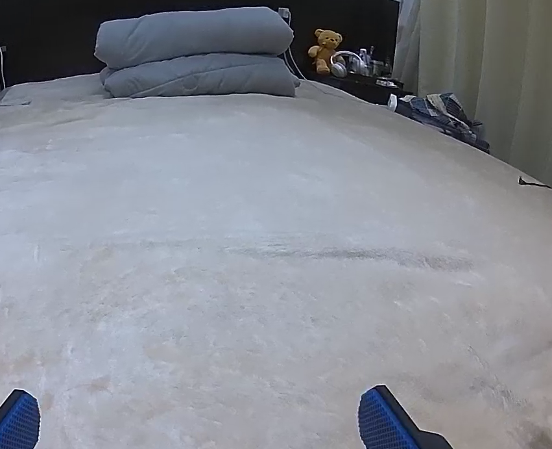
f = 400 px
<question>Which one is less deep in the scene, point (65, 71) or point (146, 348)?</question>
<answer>It's point (146, 348).</answer>
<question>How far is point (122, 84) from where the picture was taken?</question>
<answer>I'd estimate 1198 mm.</answer>
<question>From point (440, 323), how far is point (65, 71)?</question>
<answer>I get 1841 mm.</answer>
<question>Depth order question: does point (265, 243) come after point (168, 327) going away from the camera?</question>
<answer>Yep.</answer>
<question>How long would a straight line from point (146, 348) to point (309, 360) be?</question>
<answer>roughly 120 mm</answer>
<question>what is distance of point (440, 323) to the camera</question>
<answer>Estimated at 343 mm.</answer>
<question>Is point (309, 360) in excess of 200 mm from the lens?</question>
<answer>Yep.</answer>
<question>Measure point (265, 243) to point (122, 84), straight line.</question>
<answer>Roughly 1042 mm.</answer>
